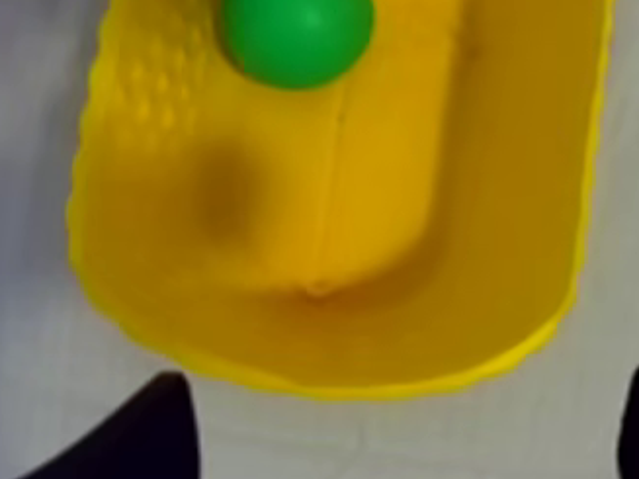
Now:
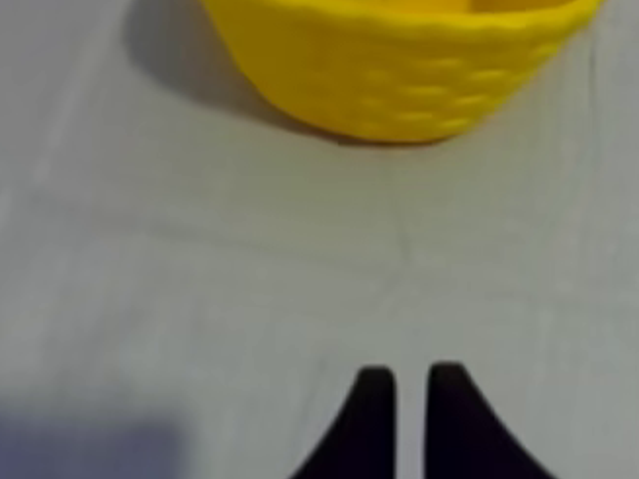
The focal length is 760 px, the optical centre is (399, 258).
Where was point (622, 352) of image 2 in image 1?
out of view
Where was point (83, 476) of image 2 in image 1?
out of view
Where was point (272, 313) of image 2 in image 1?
out of view
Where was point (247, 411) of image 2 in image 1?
out of view
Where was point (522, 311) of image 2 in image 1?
out of view
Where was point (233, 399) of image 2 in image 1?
out of view
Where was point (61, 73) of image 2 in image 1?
out of view
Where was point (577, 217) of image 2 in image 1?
[538, 381]
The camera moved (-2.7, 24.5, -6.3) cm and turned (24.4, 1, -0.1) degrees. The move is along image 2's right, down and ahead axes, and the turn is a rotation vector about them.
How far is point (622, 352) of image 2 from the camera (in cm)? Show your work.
Same point in image 1: out of view, so can't triangulate
Estimated depth ≈ 36.9 cm
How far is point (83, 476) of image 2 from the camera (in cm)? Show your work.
Same point in image 1: out of view, so can't triangulate
Estimated depth ≈ 31.3 cm
